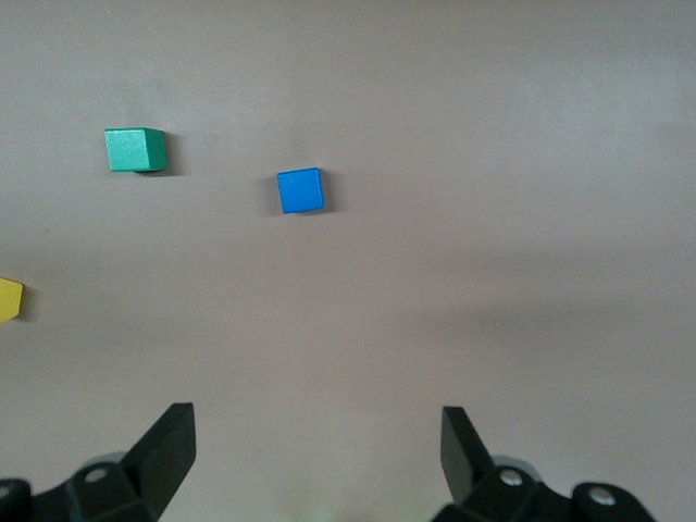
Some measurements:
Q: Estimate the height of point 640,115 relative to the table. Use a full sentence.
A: Measured up from the table, point 640,115 is at 0 mm.
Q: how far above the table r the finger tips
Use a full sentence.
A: The fingertips are 412 mm off the table.
